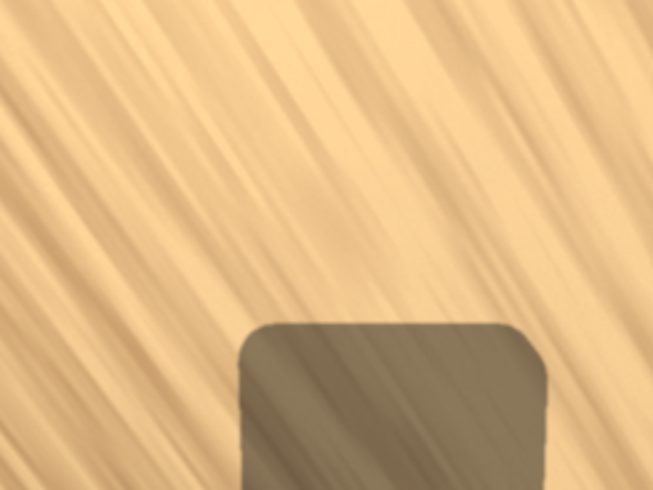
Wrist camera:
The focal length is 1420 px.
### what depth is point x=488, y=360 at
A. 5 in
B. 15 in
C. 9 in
C

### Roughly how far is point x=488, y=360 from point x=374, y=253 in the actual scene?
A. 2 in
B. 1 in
B

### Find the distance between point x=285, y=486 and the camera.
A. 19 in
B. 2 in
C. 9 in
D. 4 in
C

